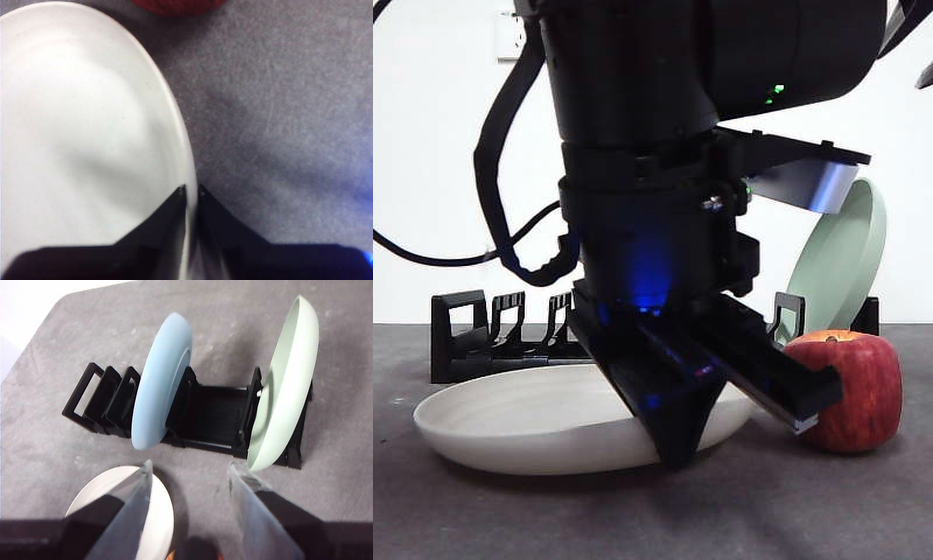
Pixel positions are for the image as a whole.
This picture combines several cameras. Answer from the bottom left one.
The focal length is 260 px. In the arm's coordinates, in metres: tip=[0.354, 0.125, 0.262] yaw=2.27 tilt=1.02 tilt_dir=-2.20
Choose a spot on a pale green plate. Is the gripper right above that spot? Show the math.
Pale green plate: pixel (288, 379)
Spot straight below the gripper: (260, 547)
Offset right in the image ~ 0.062 m
Offset up in the image ~ 0.091 m
Image right, in the arm's axes = (cos(yaw), sin(yaw)) = (cos(2.27), sin(2.27)) = (-0.644, 0.765)
Image up, in the arm's axes = (-sin(yaw), cos(yaw)) = (-0.765, -0.644)
Move = offset right * image right + offset up * image up = 0.062 * (-0.644, 0.765) + 0.091 * (-0.765, -0.644) = (-0.110, -0.011) m
Goal = tip + move = (0.354, 0.125) + (-0.110, -0.011) = (0.244, 0.114) m
Length of the move = sqrt((-0.110)**2 + (-0.011)**2) = 0.111 m
Lined up (within 0.02 m)? 0.111 >= 0.02, so no
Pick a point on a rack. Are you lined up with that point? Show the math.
Rack: pixel (210, 417)
Spot straight below the gripper: (260, 547)
Offset right in the image ~ -0.052 m
Offset up in the image ~ 0.196 m
Image right, in the arm's axes = (cos(yaw), sin(yaw)) = (cos(2.27), sin(2.27)) = (-0.644, 0.765)
Image up, in the arm's axes = (-sin(yaw), cos(yaw)) = (-0.765, -0.644)
Move = offset right * image right + offset up * image up = -0.052 * (-0.644, 0.765) + 0.196 * (-0.765, -0.644) = (-0.116, -0.166) m
Goal = tip + move = (0.354, 0.125) + (-0.116, -0.166) = (0.238, -0.041) m
Length of the move = sqrt((-0.116)**2 + (-0.166)**2) = 0.203 m
Lined up (within 0.02 m)? 0.203 >= 0.02, so no
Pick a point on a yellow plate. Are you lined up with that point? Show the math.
Yellow plate: pixel (160, 513)
Spot straight below the gripper: (260, 547)
Offset right in the image ~ -0.133 m
Offset up in the image ~ 0.048 m
Image right, in the arm's axes = (cos(yaw), sin(yaw)) = (cos(2.27), sin(2.27)) = (-0.644, 0.765)
Image up, in the arm's axes = (-sin(yaw), cos(yaw)) = (-0.765, -0.644)
Move = offset right * image right + offset up * image up = -0.133 * (-0.644, 0.765) + 0.048 * (-0.765, -0.644) = (0.049, -0.133) m
Goal = tip + move = (0.354, 0.125) + (0.049, -0.133) = (0.403, -0.008) m
Length of the move = sqrt(0.049**2 + (-0.133)**2) = 0.142 m
Lined up (within 0.02 m)? 0.142 >= 0.02, so no
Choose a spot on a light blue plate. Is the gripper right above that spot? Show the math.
Light blue plate: pixel (160, 379)
Spot straight below the gripper: (260, 547)
Offset right in the image ~ -0.064 m
Offset up in the image ~ 0.146 m
Image right, in the arm's axes = (cos(yaw), sin(yaw)) = (cos(2.27), sin(2.27)) = (-0.644, 0.765)
Image up, in the arm's axes = (-sin(yaw), cos(yaw)) = (-0.765, -0.644)
Move = offset right * image right + offset up * image up = -0.064 * (-0.644, 0.765) + 0.146 * (-0.765, -0.644) = (-0.070, -0.143) m
Goal = tip + move = (0.354, 0.125) + (-0.070, -0.143) = (0.284, -0.018) m
Length of the move = sqrt((-0.070)**2 + (-0.143)**2) = 0.159 m
Lined up (within 0.02 m)? 0.159 >= 0.02, so no
